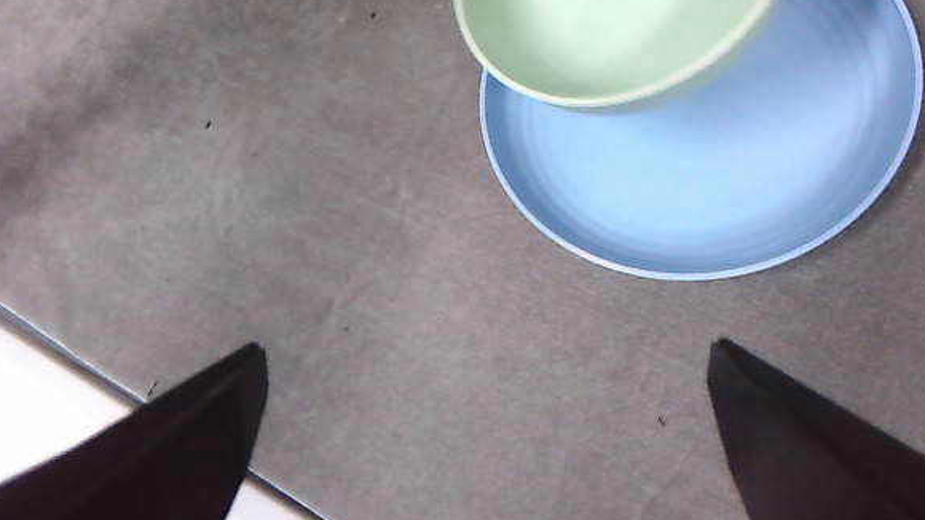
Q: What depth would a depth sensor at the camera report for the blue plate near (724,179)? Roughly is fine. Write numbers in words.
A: Thirteen inches
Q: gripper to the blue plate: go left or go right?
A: Right
